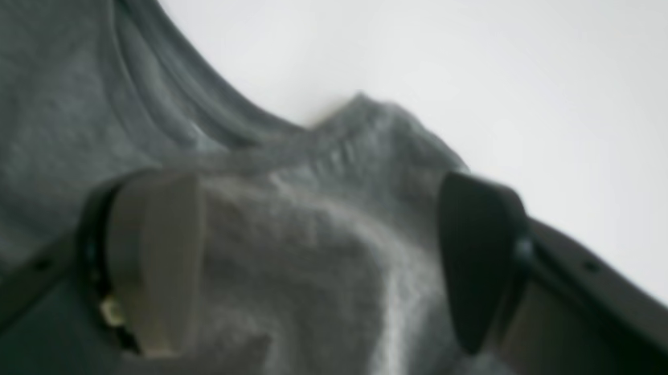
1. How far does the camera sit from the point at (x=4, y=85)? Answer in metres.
0.220 metres
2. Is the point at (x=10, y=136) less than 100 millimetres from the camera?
No
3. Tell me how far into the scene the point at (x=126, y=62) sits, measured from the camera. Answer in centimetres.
23.5 centimetres
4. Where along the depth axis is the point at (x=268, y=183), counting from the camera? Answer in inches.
8.6 inches
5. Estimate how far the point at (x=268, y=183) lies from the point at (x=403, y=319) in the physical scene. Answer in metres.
0.091 metres
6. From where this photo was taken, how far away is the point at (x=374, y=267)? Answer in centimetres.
19.7 centimetres
